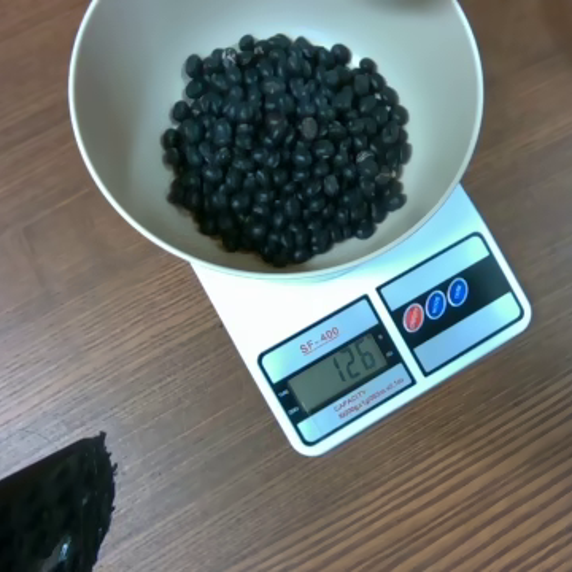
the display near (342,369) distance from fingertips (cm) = 18.2
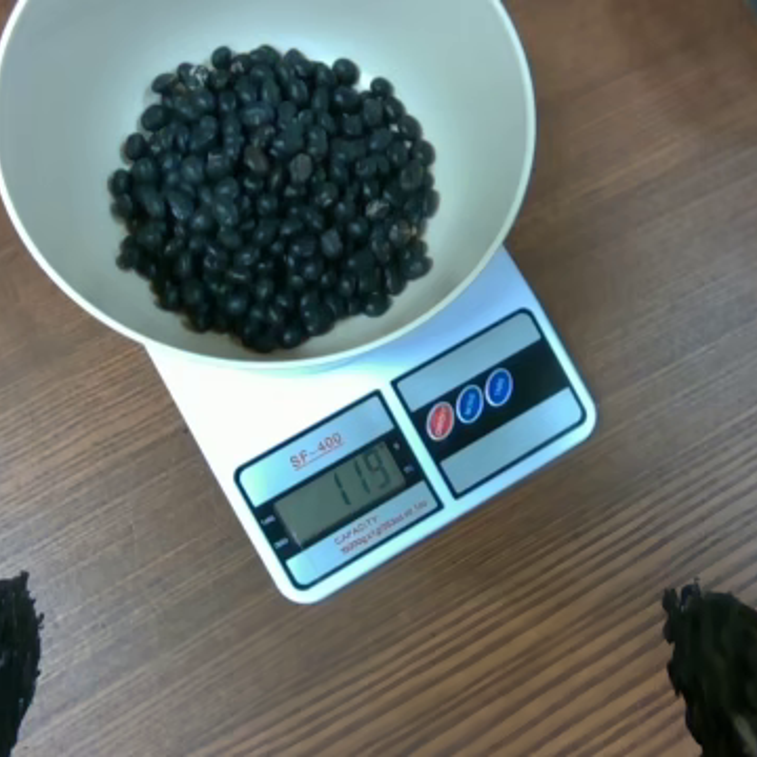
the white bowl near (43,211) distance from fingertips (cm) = 17.9
